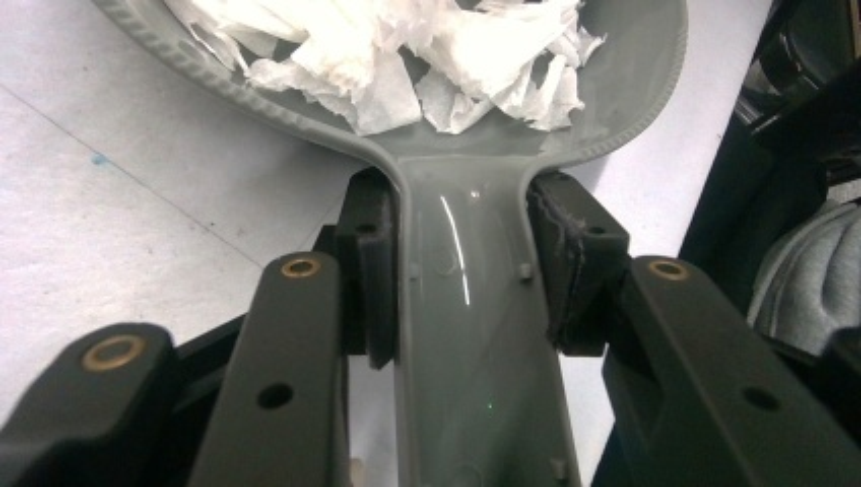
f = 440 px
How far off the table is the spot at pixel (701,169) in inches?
It's 0in up.
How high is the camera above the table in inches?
It's 5in up.
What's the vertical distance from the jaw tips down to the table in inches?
The tips are 1in up.
